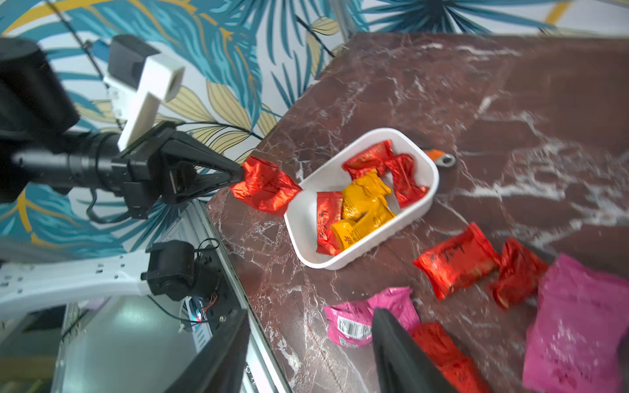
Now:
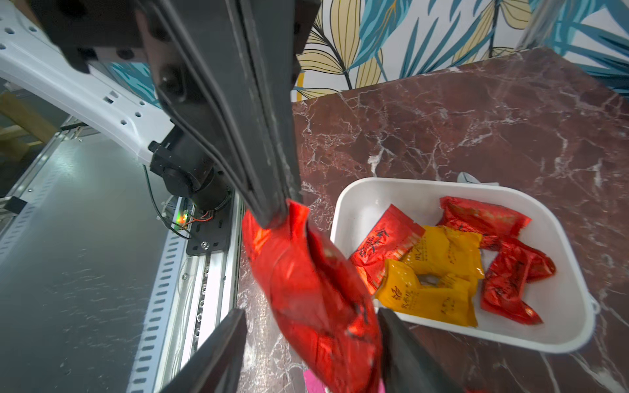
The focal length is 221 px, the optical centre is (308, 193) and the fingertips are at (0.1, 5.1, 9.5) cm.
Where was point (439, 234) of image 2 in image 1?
[353, 187]
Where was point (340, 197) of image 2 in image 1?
[286, 215]
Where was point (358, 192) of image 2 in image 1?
[298, 201]
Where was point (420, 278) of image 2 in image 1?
[360, 220]
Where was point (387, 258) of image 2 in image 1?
[333, 225]
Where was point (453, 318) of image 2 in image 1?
[381, 222]
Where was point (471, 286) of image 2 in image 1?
[380, 199]
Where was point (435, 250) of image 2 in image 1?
[356, 198]
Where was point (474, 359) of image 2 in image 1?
[415, 239]
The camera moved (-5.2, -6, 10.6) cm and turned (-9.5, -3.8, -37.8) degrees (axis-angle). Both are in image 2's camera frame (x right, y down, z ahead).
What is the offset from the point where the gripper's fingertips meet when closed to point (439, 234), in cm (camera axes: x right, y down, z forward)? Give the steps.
Same point in image 1: (353, 187)
Lens distortion: small
With the camera's turn undone = (353, 187) rotated by (9.5, 3.8, 37.8) degrees = (374, 187)
Shift in x = 374 - 439 = -65 px
Pixels from centre = 374 - 308 = 66 px
Depth = (focal length · move right - pixels from centre · move ahead) / shift = (221 · (-5.2) - 66 · 10.6) / (-65) = (-1149.2 - 699.6) / (-65) = -1848.8 / (-65) = 28.4 cm
Right of the camera ≈ 16.8 cm
Down from the camera ≈ 5.0 cm
From the fingertips = (right, down, depth) - fingertips = (16.8, 5.0, 28.4) - (0.1, 5.1, 9.5) = (16.7, -0.1, 18.9) cm
Between the fingers? no
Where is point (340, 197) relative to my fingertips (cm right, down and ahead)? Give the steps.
Same point in image 1: (286, 215)
Lens distortion: small
With the camera's turn undone = (286, 215) rotated by (9.5, 3.8, 37.8) degrees = (303, 167)
Shift in x = 303 - 340 = -37 px
Pixels from centre = 303 - 308 = -5 px
Depth = (focal length · move right - pixels from centre · move ahead) / shift = (221 · (-5.2) - (-5) · 10.6) / (-37) = (-1149.2 - (-53)) / (-37) = -1096.2 / (-37) = 29.6 cm
Right of the camera = (x - centre x) · depth / focal length = (340 - 308) · 29.6 / 221 = 4.3 cm
Down from the camera = (y - centre y) · depth / focal length = (197 - 193) · 29.6 / 221 = 0.5 cm
From the fingertips = (right, down, depth) - fingertips = (4.3, 0.5, 29.6) - (0.1, 5.1, 9.5) = (4.2, -4.6, 20.1) cm
Between the fingers? no
